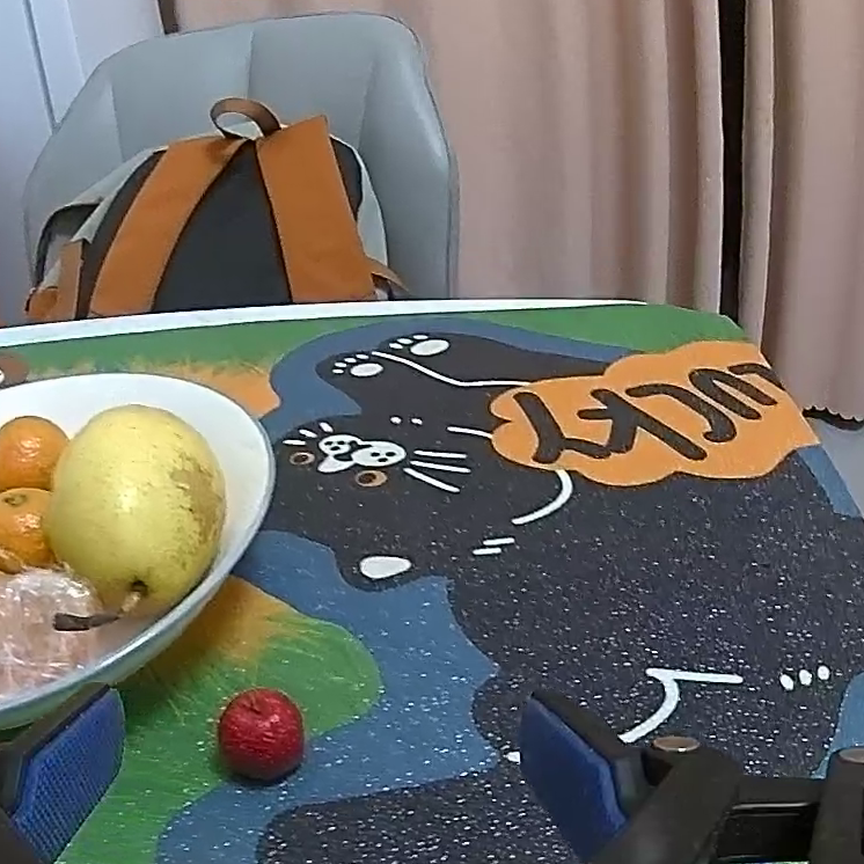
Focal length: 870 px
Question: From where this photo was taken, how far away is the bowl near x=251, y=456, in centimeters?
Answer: The depth is 30.1 centimeters.

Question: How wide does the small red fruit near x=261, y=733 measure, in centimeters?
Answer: Probably around 2.5 centimeters.

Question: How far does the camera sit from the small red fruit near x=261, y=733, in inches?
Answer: Approximately 8.9 inches.

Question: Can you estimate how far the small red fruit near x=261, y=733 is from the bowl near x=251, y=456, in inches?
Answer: 4.2 inches

